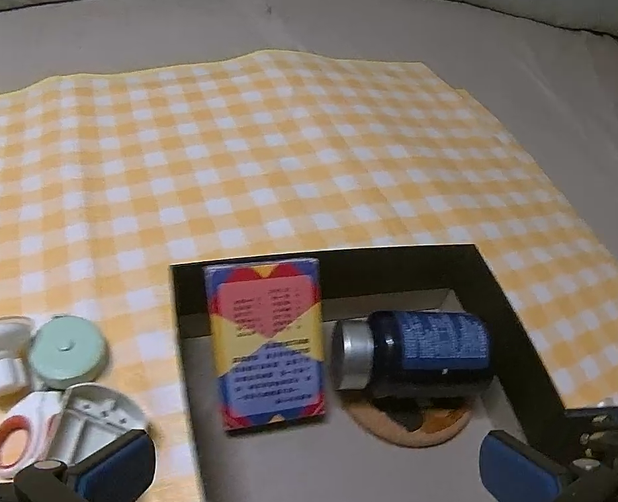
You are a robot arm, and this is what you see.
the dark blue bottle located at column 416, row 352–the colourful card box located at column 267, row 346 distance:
81 millimeters
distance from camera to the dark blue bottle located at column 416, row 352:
260 millimeters
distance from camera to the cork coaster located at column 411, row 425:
281 millimeters
